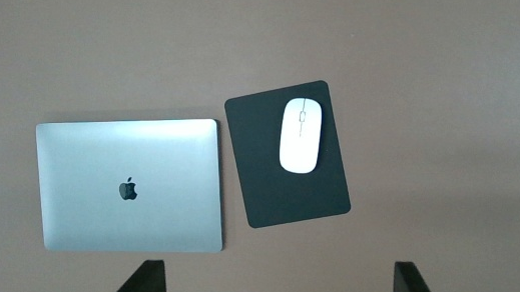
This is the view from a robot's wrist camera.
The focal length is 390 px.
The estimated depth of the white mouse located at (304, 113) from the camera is 581 millimetres.
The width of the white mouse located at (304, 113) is 59 millimetres.
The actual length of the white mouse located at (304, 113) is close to 112 millimetres.
